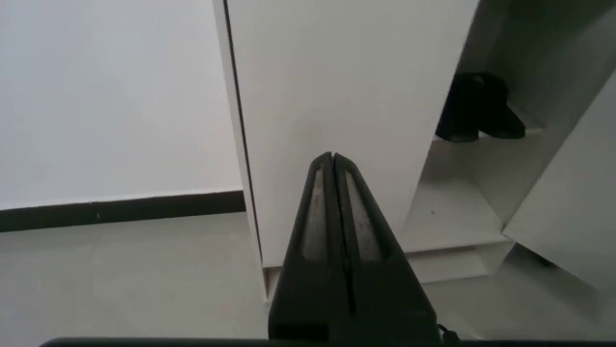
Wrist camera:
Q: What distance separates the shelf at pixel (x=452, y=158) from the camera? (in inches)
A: Roughly 29.0 in from the viewpoint.
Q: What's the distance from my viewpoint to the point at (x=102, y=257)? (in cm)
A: Depth: 69.1 cm.
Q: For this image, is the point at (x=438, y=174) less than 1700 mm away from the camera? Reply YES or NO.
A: YES
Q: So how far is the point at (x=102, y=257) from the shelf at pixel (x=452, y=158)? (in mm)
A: Around 823 mm, point to point.
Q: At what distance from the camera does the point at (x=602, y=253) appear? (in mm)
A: Close to 482 mm.
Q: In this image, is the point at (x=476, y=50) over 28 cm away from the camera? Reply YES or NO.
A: YES
